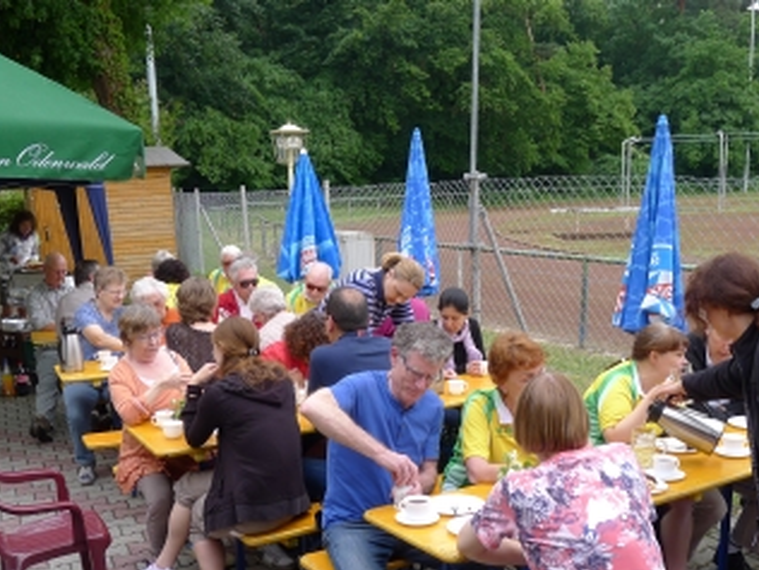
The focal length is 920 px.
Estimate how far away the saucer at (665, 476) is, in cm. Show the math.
Edges: (644, 472), (686, 473)
True span ≈ 17.9 cm
Span in pixels = √((686 - 644)² + (473 - 472)²) = 42 px
Depth = focal length · true span / span in pixels = 920 · 17.9 / 42 = 392.1 cm
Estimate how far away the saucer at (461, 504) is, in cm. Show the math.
Edges: (433, 503), (483, 503)
True span ≈ 19.9 cm
Span in pixels = 483 - 433 = 50 px
Depth = focal length · true span / span in pixels = 920 · 19.9 / 50 = 366.2 cm
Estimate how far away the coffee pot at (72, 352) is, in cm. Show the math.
Edges: (70, 328), (74, 371)
True span ≈ 31.0 cm
Span in pixels = √((74 - 70)² + (371 - 328)²) = 43 px
Depth = focal length · true span / span in pixels = 920 · 31.0 / 43 = 663.3 cm
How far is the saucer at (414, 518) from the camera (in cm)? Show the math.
Edges: (394, 515), (439, 520)
True span ≈ 17.2 cm
Span in pixels = √((439 - 394)² + (520 - 515)²) = 45 px
Depth = focal length · true span / span in pixels = 920 · 17.2 / 45 = 351.6 cm
